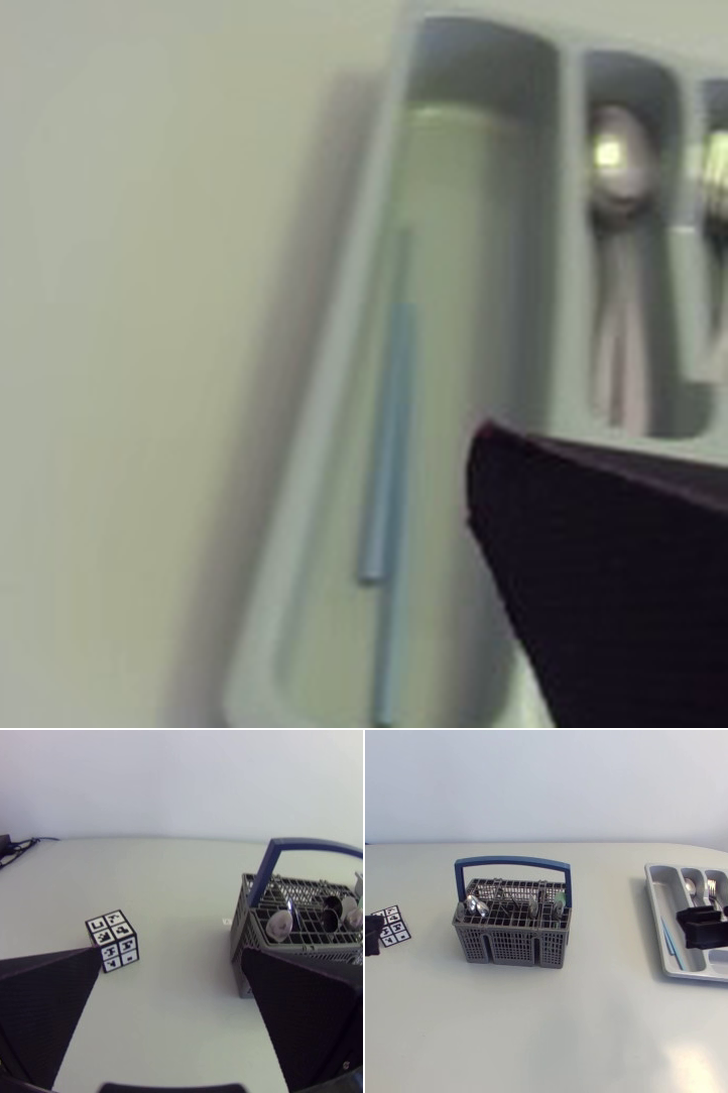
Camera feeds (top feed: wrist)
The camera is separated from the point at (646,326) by 16.3 in.
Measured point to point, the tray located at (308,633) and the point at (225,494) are 2.5 in apart.
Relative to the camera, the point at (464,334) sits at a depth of 15.9 in.
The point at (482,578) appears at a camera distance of 13.2 in.
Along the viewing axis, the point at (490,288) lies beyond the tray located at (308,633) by 4.3 in.
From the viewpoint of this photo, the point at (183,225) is 16.6 in away.
